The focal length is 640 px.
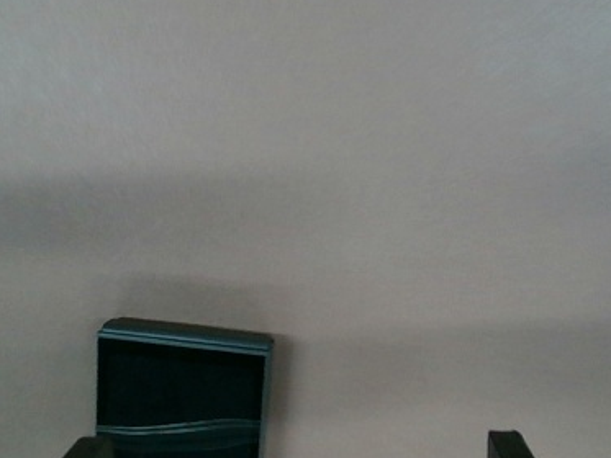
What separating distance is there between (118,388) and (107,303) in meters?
0.04

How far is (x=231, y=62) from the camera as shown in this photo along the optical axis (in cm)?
25.9

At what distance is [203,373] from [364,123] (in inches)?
4.86

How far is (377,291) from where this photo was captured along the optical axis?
0.882 feet

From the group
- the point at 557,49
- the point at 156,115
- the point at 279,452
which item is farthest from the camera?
the point at 279,452

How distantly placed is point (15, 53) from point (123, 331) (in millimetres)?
125

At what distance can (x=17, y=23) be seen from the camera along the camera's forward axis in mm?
266

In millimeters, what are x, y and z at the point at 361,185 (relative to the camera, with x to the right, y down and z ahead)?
(23, -18, 262)

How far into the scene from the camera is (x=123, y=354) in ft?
0.89

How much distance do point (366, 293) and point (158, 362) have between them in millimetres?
92

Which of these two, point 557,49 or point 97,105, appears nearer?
point 557,49

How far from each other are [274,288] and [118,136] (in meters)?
0.09

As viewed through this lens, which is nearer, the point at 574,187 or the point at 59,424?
the point at 574,187

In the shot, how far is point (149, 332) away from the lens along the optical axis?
10.59 inches

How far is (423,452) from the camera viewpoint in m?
0.28

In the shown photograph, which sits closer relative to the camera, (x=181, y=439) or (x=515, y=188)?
(x=515, y=188)

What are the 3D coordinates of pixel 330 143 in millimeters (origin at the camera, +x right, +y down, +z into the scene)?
(10, -35, 260)

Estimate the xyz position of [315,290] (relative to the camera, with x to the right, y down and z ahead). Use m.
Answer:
(0.005, 0.026, 0.272)

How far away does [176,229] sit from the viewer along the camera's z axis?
0.27 metres

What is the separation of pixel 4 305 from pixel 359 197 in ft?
0.54

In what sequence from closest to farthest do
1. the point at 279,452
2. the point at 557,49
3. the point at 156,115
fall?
1. the point at 557,49
2. the point at 156,115
3. the point at 279,452

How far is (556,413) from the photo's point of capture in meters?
0.27

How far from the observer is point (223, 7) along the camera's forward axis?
25.6 cm
